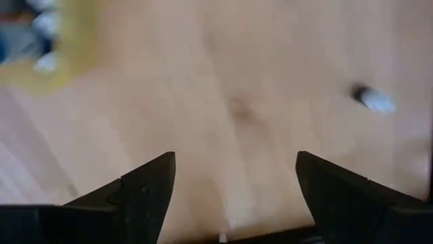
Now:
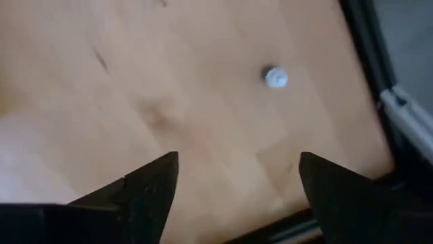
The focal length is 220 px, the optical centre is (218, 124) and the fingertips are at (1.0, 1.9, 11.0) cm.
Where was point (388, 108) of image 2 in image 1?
out of view
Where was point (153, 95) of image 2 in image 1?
[246, 87]
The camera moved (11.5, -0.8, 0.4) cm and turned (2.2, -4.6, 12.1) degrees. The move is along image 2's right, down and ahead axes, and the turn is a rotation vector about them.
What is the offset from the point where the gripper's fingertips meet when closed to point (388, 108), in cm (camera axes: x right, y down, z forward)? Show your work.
Match in image 1: out of view, so can't triangulate
Depth ~ 23.8 cm
Right of the camera ~ 18.7 cm
Down from the camera ~ -1.8 cm
From the fingertips = (right, down, depth) - fingertips = (18.7, -1.8, 23.8) - (1.0, 1.9, 11.0) = (17.7, -3.7, 12.8) cm
Would the fingertips close on that exact spot? no
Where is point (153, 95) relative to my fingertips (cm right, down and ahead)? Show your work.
Match in image 1: (246, 87)
Lens distortion: small
With the camera's turn undone = (246, 87) rotated by (-2.2, 4.6, -12.1) degrees = (256, 88)
Parallax in x = 256 - 153 = 103 px
Pixels from centre = 256 - 218 = 38 px
Depth = (focal length * move right - pixels from centre * move ahead) / parallax = (220 * 11.5 - 38 * 0.4) / 103 = (2530 - 15.2) / 103 = 2514.8 / 103 = 24.4 cm
Right of the camera = (x - centre x) * depth / focal length = (153 - 218) * 24.4 / 220 = -7.2 cm
Down from the camera = (y - centre y) * depth / focal length = (95 - 124) * 24.4 / 220 = -3.2 cm
From the fingertips = (right, down, depth) - fingertips = (-7.2, -3.2, 24.4) - (1.0, 1.9, 11.0) = (-8.2, -5.1, 13.4) cm
Would the fingertips close on that exact spot? no
